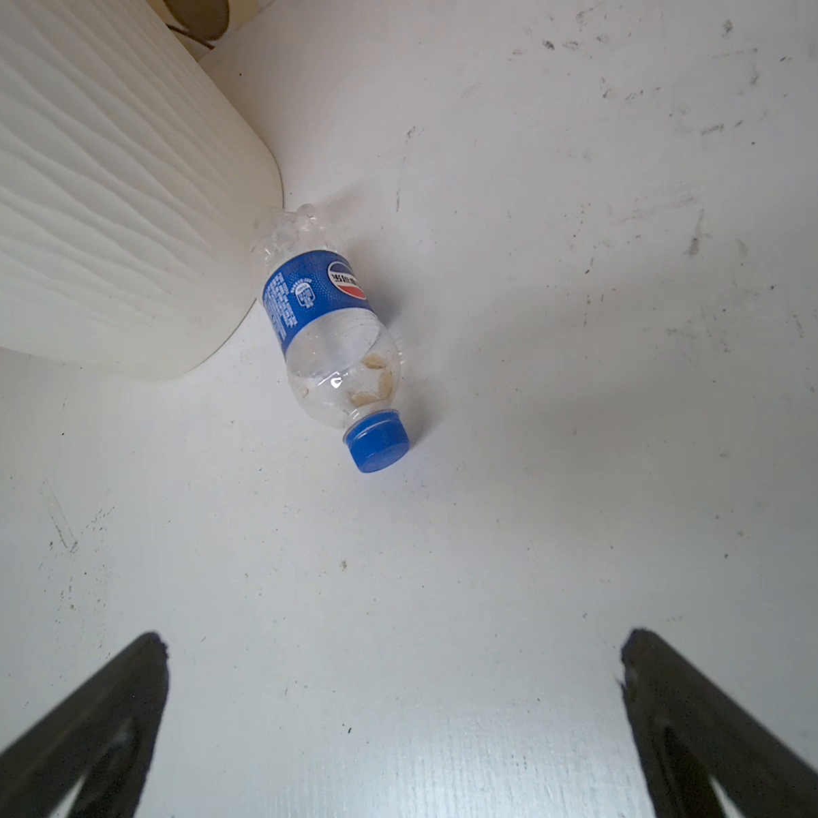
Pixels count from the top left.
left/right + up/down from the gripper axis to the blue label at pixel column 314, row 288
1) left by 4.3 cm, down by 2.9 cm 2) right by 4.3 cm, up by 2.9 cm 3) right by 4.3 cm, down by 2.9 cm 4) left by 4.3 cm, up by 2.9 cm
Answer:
4)
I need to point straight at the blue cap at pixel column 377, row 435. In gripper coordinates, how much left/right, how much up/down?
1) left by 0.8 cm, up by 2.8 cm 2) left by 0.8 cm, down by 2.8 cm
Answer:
2)
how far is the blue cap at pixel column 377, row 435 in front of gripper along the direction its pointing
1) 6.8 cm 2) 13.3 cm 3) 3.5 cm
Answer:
2)
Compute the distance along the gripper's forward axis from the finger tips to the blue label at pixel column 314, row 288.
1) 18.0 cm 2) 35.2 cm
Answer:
1)
